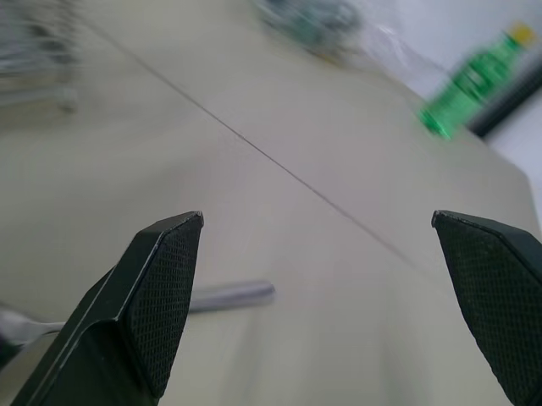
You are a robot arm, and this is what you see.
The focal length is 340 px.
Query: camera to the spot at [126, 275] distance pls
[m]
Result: The depth is 0.064 meters.
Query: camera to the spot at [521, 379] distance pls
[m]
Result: The depth is 0.066 meters.
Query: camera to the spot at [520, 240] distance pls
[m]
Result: The depth is 0.071 meters.
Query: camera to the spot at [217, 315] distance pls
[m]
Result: The depth is 0.185 meters.
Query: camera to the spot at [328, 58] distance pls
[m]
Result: The depth is 0.562 meters.
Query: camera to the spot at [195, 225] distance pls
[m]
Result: The depth is 0.097 meters.
